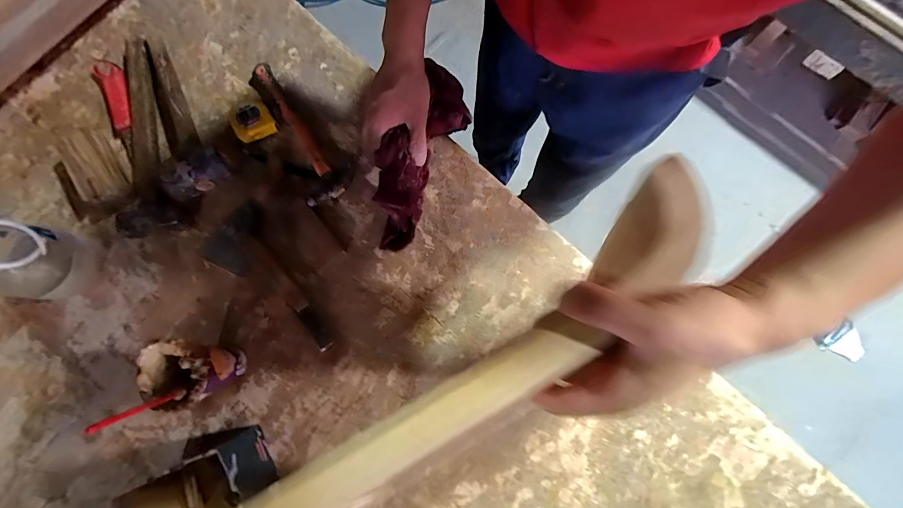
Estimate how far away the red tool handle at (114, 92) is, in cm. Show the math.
Endpoints: (101, 60), (128, 130)
Actual size ~ 13.3 cm
Size in pixels = sqrt((128 - 101)**2 + (130 - 60)**2) = 75 px
Focal length ~ 380 px
Distance from the camera = focal length * actual size / size in pixels = 380 * 13.3 / 75 = 67.4 cm
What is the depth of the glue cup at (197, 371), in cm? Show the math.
Endpoints: (136, 370), (246, 370)
Actual size ~ 15.0 cm
Size in pixels = 246 - 136 = 110 px
Distance from the camera = focal length * actual size / size in pixels = 380 * 15.0 / 110 = 51.8 cm
